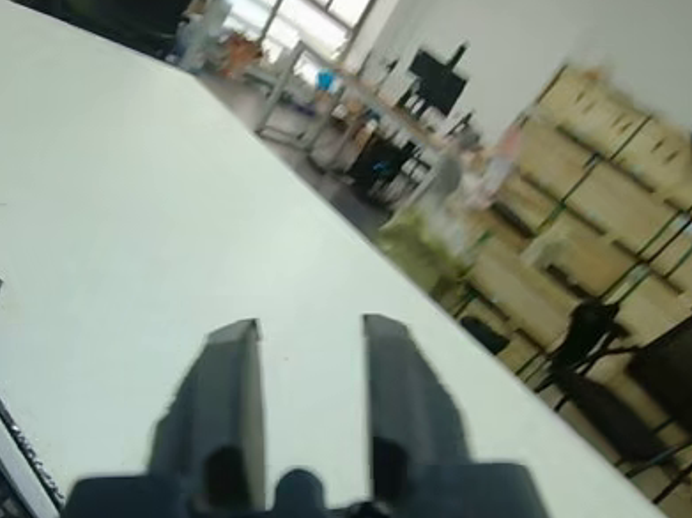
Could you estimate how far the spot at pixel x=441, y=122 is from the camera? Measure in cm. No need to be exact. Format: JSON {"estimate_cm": 406}
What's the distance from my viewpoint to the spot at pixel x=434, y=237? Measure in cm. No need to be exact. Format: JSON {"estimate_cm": 256}
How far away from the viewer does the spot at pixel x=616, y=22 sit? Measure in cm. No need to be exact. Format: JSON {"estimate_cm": 336}
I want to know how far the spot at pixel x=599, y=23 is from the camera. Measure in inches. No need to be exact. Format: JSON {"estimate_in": 134}
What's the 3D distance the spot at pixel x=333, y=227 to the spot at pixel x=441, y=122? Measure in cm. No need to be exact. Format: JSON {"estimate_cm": 353}
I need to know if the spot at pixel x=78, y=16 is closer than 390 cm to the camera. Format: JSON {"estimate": true}
